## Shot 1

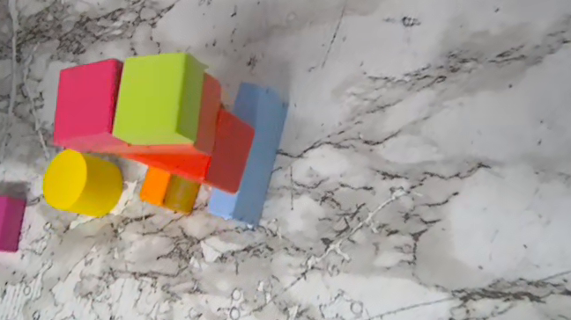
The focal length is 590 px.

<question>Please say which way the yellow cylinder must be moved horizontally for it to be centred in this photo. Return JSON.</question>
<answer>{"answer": "right"}</answer>
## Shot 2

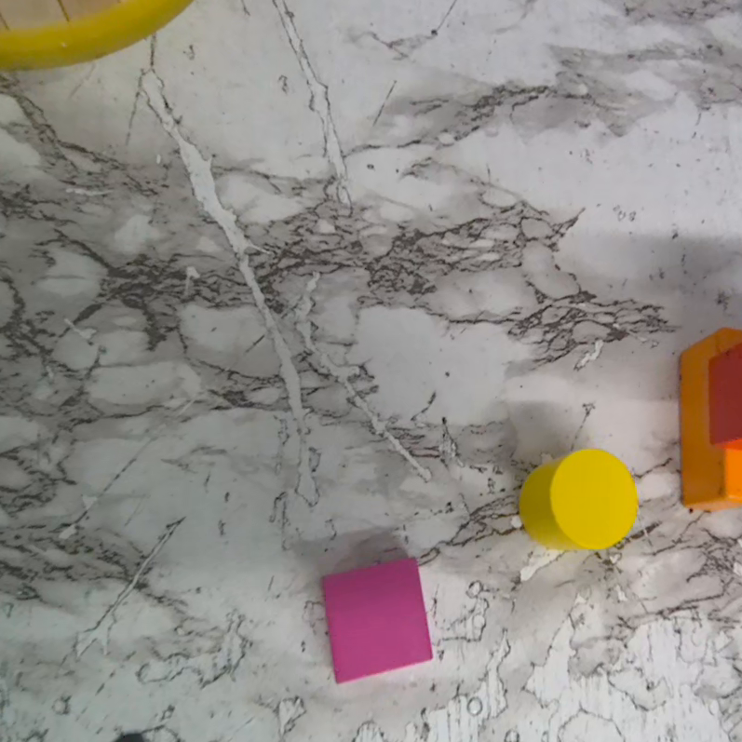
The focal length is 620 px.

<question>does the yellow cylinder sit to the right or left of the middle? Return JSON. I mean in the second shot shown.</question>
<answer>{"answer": "right"}</answer>
